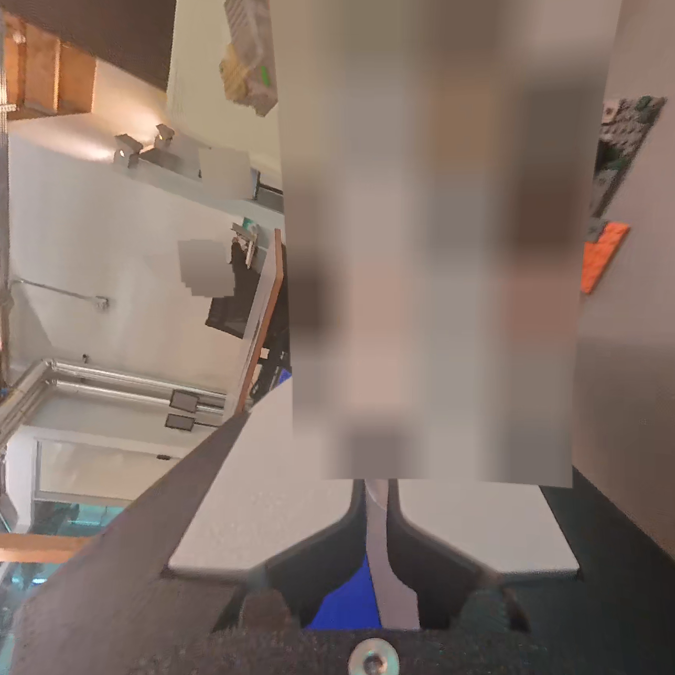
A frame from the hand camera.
Question: Guess how far the spot at pixel x=657, y=369 is from the lens. (Unit: centimetres) Round it.
Answer: 22 centimeters.

Question: Guess how far the spot at pixel x=4, y=494 is from the lens. (Unit: centimetres) Round it.
Answer: 526 centimeters.

Question: Guess how far the spot at pixel x=160, y=219 is from the lens. (Unit: centimetres) Round it.
Answer: 464 centimeters.

Question: Guess how far the spot at pixel x=51, y=641 is from the lens. (Unit: centimetres) Round it.
Answer: 5 centimeters.

Question: Guess how far the spot at pixel x=282, y=594 is from the lens. (Unit: centimetres) Round it.
Answer: 6 centimeters.

Question: Guess how far the spot at pixel x=395, y=544 is from the lens. (Unit: centimetres) Round it.
Answer: 7 centimeters.

Question: How long would a straight line from the spot at pixel x=395, y=544 to the spot at pixel x=4, y=494 be? (Unit: centimetres) Round it.
Answer: 672 centimeters.

